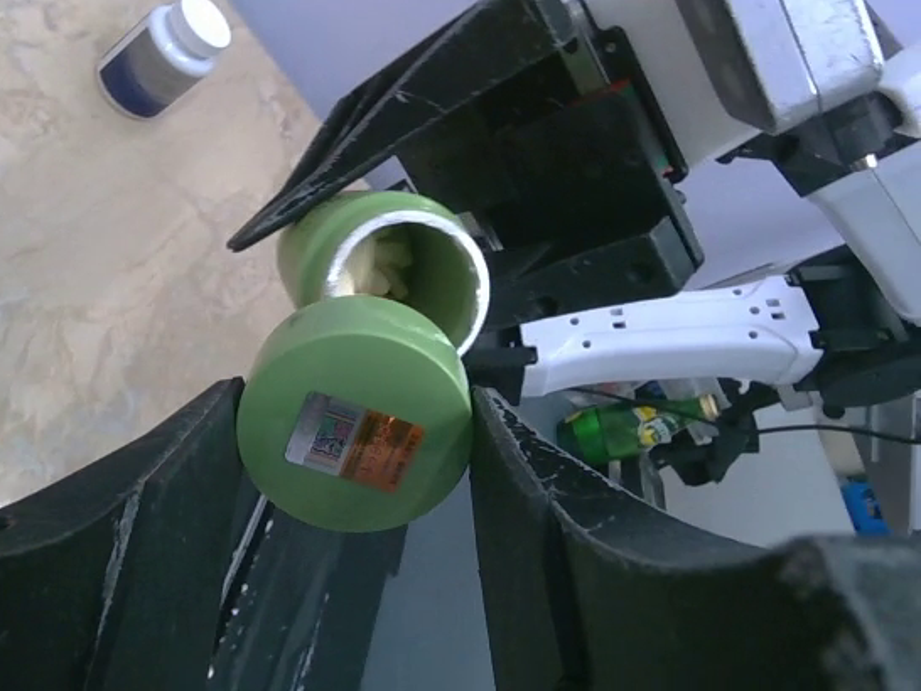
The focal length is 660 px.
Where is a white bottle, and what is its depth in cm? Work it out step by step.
Position in the image: (166, 54)
Edge pixels: (112, 102), (218, 8)
Size in the image = √((218 − 112)² + (102 − 8)²) = 142 px
Actual size ≈ 9.5 cm
Distance from the camera = focal length × actual size ÷ size in the image = 660 × 9.5 ÷ 142 = 44.2 cm
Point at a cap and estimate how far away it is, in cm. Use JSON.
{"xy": [199, 26], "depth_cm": 41.0}
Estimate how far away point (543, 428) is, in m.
0.802
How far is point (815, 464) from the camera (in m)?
2.413
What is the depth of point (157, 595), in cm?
9.0
